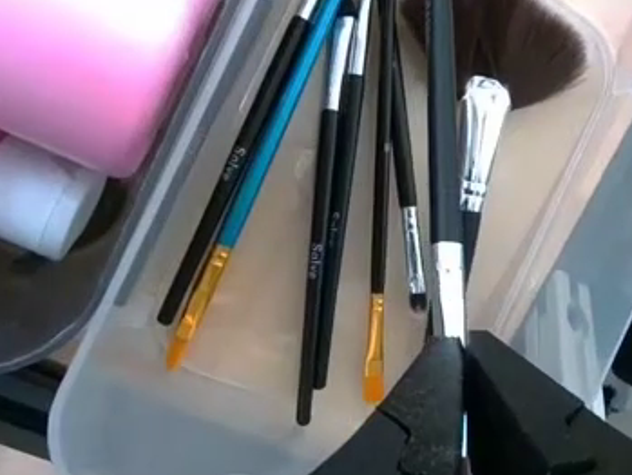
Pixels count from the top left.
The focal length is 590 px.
the surface at (589, 136) compared to the surface at (584, 345), nearer: The surface at (584, 345)
estimated 3D distance, the surface at (44, 426) to the surface at (589, 136): 21 cm
the surface at (348, 194) camera distance: 20 cm
the surface at (243, 425) camera distance: 20 cm
